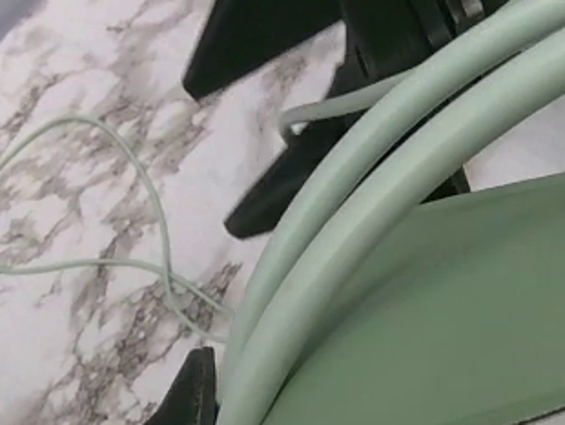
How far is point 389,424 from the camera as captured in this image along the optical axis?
0.251 feet

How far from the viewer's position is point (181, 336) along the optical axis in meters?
0.54

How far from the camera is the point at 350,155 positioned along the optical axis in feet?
0.34

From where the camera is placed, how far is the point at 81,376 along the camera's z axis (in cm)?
53.4

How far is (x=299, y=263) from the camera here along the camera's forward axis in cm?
8.9

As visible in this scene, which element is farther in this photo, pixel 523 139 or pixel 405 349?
pixel 523 139

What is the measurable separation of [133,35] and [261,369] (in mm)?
609

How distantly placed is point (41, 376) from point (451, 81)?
506 millimetres

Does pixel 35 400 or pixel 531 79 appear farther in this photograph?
pixel 35 400

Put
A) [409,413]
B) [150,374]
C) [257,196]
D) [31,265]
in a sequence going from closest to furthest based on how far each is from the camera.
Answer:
[409,413], [257,196], [150,374], [31,265]

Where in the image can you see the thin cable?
(84, 183)

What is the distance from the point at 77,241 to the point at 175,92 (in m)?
0.15

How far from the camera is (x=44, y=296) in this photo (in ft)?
1.86

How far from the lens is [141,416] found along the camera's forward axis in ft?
1.69

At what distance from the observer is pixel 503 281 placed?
8.7cm

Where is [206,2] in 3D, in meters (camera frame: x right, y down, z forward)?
(-0.068, -0.186, 0.658)

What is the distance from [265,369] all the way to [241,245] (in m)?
0.47

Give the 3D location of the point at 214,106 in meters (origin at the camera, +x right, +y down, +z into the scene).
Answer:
(-0.058, -0.088, 0.613)
